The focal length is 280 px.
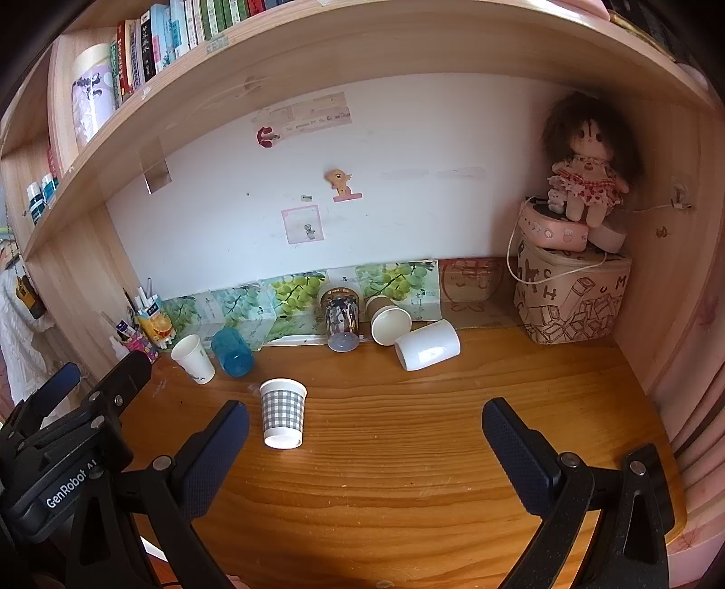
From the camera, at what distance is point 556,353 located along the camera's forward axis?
407 millimetres

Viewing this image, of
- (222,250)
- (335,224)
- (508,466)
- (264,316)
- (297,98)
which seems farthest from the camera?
(264,316)

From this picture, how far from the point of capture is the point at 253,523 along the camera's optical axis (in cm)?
27.7

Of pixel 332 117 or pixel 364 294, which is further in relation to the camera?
pixel 364 294

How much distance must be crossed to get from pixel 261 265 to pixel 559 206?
582 mm

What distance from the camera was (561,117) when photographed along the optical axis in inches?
10.28

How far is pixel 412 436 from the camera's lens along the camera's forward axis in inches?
14.10

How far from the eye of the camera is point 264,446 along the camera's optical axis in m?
0.377

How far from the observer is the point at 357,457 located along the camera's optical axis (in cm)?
34.7

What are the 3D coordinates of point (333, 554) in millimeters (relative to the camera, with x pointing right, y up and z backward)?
(-40, -277, -240)

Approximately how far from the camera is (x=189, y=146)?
1.284 ft

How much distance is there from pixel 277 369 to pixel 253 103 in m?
0.499

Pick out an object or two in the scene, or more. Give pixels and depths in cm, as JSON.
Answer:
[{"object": "cup", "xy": [282, 419], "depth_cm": 34.9}]

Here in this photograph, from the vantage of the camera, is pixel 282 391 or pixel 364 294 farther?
pixel 364 294

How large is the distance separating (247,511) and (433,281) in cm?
51.6

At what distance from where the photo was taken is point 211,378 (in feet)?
1.687

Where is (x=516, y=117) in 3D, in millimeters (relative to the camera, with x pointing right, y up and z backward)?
(248, 336, -323)

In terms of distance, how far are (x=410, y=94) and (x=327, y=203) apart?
9.59 inches
